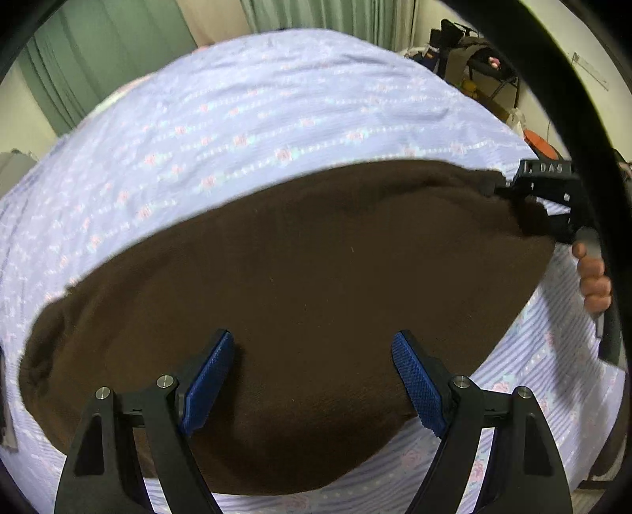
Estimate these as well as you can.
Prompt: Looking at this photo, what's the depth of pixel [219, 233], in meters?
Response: From where the picture was taken, pixel [219, 233] is about 0.177 meters away.

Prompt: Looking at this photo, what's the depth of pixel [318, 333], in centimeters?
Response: From the lens, pixel [318, 333] is about 14.5 centimeters away.

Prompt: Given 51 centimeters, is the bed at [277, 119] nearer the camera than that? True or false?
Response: True.

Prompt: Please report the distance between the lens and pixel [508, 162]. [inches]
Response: The z-distance from the camera to pixel [508, 162] is 9.1 inches.

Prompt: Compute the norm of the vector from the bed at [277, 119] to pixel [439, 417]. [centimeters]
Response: The real-world distance between the bed at [277, 119] and pixel [439, 417] is approximately 31.8 centimeters.

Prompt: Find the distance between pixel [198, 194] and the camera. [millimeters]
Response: The camera is separated from pixel [198, 194] by 211 millimeters.

